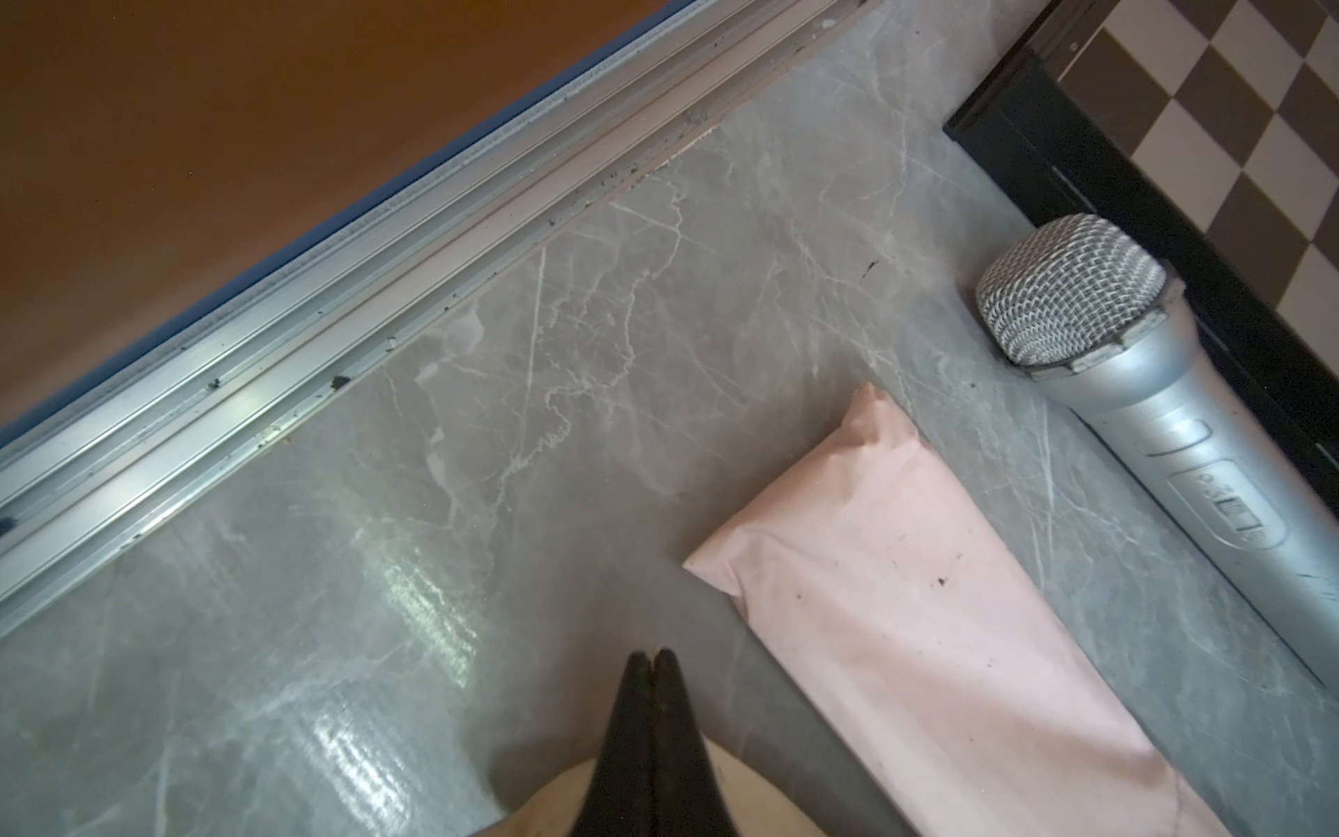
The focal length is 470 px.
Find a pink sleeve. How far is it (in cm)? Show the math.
Position in the image: (905, 602)
Opposite edges: (867, 769), (1050, 607)
Size in pixels = sqrt((1050 - 867)^2 + (769 - 607)^2) = 244 px
Actual size ≈ 7.7 cm
Depth = focal length * actual size / size in pixels = 470 * 7.7 / 244 = 14.8 cm
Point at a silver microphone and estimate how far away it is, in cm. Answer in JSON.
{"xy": [1130, 378], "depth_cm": 14.8}
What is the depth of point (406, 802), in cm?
12.7
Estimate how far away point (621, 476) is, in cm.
15.1
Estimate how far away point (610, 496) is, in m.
0.150
